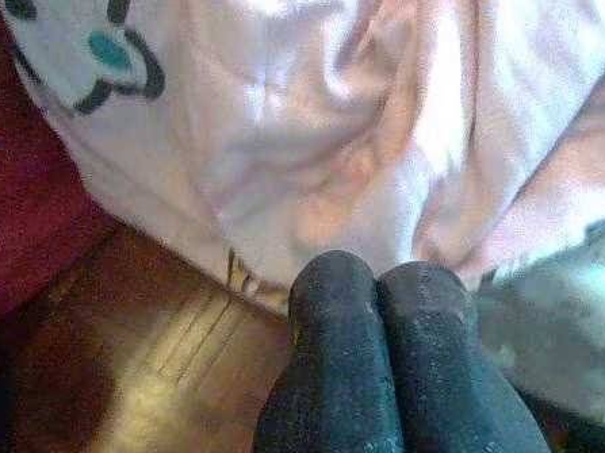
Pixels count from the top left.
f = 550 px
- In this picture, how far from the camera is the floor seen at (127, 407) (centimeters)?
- 64.1 centimeters
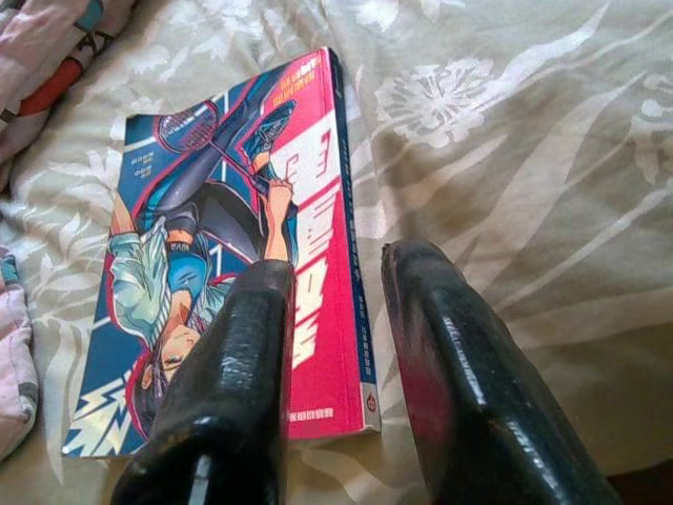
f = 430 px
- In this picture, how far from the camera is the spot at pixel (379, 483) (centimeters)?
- 16.8 centimeters
